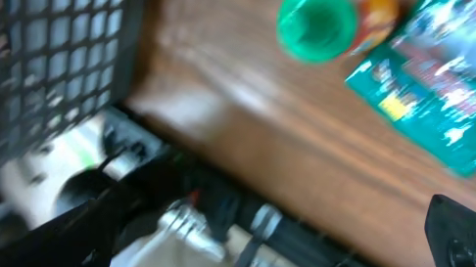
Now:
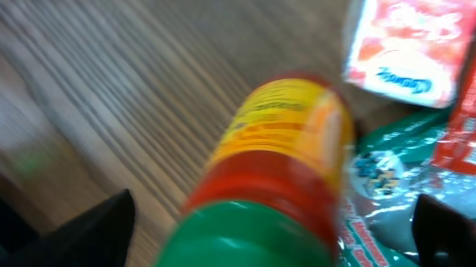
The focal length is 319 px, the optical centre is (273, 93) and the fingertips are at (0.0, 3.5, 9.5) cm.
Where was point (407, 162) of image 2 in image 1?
[454, 6]
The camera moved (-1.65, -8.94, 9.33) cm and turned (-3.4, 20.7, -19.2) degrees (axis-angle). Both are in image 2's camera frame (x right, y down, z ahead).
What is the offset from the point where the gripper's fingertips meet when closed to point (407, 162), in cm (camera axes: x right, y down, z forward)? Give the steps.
Match in image 1: (454, 6)
Lens distortion: small
With the camera's turn undone = (454, 6) rotated by (3.4, -20.7, 19.2) degrees = (344, 38)
Shift in y = 38 - 162 = -124 px
Pixels from centre = 38 - 93 = -55 px
Depth = (focal length * move down - pixels from centre * move ahead) / shift = (319 * (-8.94) - (-55) * 9.33) / (-124) = (-2851.86 - (-513.15)) / (-124) = -2338.71 / (-124) = 18.9 cm
Right of the camera = (x - centre x) * depth / focal length = (407 - 273) * 18.9 / 319 = 7.9 cm
Down from the camera = (y - centre y) * depth / focal length = (162 - 93) * 18.9 / 319 = 4.1 cm
From the fingertips = (right, down, depth) - fingertips = (7.9, 4.1, 18.9) - (0.0, 3.5, 9.5) = (7.9, 0.6, 9.4) cm
Between the fingers? no
